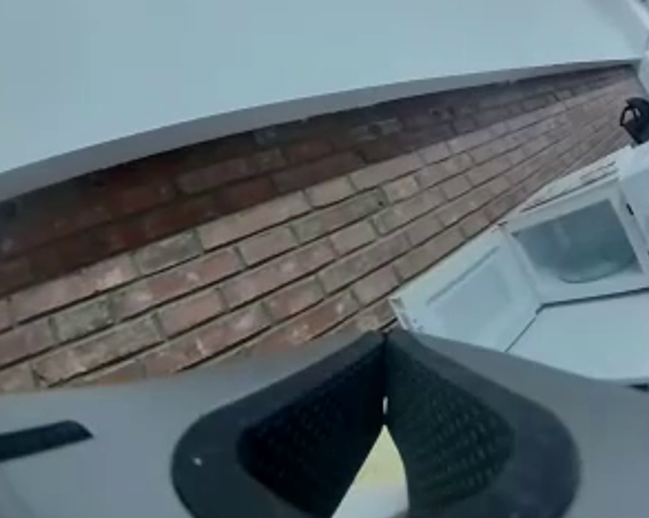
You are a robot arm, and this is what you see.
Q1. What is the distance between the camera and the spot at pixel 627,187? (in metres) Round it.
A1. 0.42 metres

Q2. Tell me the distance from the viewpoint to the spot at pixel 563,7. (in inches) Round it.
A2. 52 inches

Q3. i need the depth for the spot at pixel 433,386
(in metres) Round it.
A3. 0.09 metres

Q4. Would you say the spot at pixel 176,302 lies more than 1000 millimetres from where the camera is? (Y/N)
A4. N

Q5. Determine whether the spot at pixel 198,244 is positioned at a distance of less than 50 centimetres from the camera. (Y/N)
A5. N

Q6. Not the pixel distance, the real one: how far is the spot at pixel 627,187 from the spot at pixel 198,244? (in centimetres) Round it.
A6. 79 centimetres

